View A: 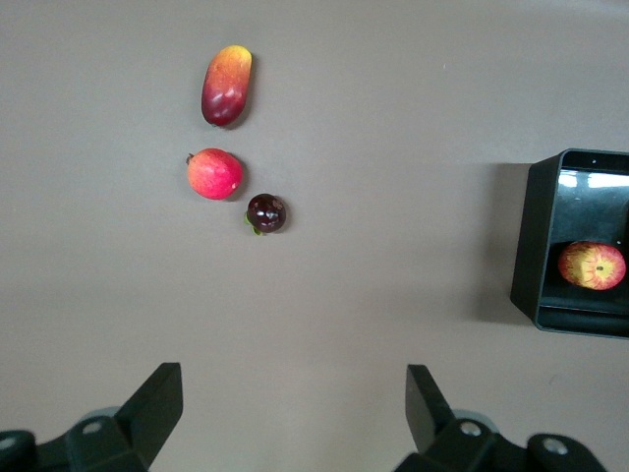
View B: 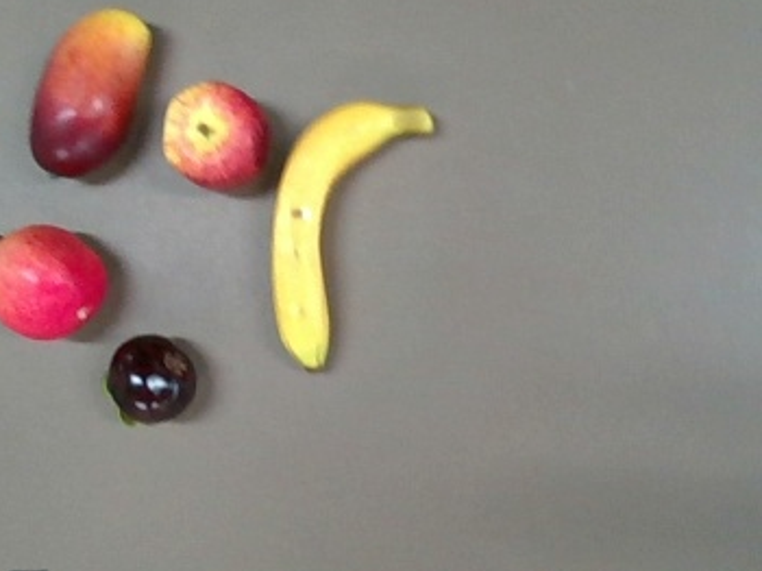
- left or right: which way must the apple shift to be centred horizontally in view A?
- left
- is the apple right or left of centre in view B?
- left
